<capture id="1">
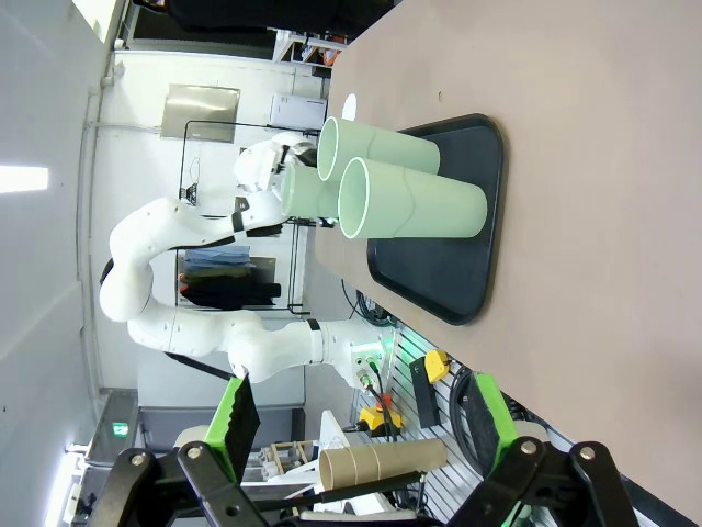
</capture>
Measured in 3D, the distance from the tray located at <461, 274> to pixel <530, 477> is 41.8 centimeters.
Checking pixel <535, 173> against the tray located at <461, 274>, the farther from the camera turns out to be the tray located at <461, 274>.
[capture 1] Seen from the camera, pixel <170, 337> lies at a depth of 83.2 centimeters.
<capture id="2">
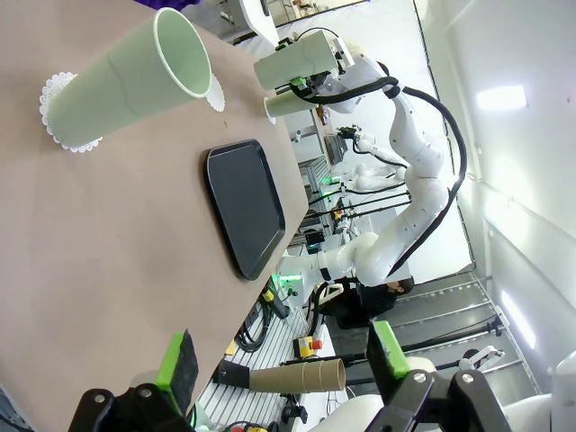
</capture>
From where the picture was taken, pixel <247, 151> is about 75.1 centimeters away.
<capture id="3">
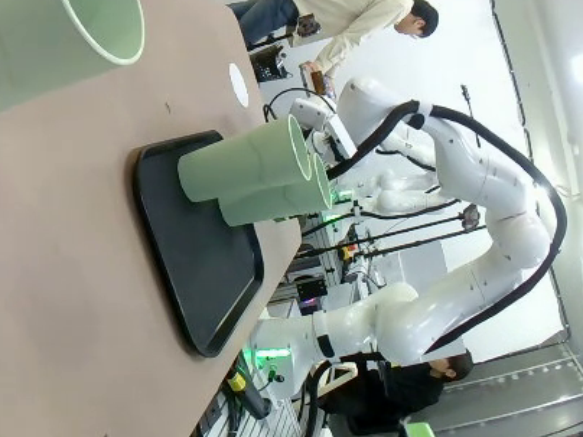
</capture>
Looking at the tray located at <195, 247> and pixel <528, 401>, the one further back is pixel <528, 401>.
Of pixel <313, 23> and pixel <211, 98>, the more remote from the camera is pixel <313, 23>.
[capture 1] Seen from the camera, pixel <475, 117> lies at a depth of 43.9 centimeters.
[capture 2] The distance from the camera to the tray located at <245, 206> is 67.7 centimeters.
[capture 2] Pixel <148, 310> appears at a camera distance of 35.4 centimeters.
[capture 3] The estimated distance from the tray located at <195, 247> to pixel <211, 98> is 32.2 centimeters.
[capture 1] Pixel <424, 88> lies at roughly 57.7 centimeters from the camera.
